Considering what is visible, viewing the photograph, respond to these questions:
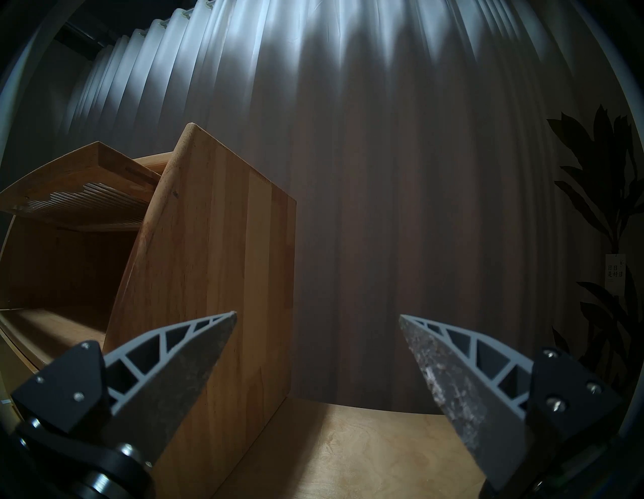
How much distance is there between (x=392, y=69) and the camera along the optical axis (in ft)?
3.334

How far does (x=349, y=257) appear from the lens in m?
0.960

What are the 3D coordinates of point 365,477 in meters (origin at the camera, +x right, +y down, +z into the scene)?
(0.060, 0.291, 0.263)

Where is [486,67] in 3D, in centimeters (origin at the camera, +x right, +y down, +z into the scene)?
(75.4, -80.7, 90.4)

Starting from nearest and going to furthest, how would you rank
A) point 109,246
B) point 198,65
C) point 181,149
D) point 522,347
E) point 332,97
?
point 181,149, point 109,246, point 522,347, point 332,97, point 198,65

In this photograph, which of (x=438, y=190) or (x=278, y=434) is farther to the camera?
(x=438, y=190)

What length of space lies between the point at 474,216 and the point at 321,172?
24.71 inches

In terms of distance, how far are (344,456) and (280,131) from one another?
3.856 feet

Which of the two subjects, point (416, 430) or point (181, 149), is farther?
point (416, 430)

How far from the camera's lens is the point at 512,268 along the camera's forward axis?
2.694ft

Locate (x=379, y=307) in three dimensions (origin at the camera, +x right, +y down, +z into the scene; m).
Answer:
(0.231, 0.228, 0.912)

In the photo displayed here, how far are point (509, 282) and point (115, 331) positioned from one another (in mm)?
1078

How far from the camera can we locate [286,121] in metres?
1.107

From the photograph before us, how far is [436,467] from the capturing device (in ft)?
0.872

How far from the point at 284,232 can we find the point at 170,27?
2.068 meters

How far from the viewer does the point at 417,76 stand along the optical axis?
0.980 metres

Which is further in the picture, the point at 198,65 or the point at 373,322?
the point at 198,65

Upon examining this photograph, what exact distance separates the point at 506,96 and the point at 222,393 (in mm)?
1368

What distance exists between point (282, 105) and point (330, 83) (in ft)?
0.801

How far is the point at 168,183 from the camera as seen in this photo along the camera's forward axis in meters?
0.188

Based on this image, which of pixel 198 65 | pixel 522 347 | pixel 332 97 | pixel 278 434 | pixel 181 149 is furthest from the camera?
pixel 198 65

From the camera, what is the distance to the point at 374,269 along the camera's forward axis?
93.1 centimetres

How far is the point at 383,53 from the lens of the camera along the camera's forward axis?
1.039 metres
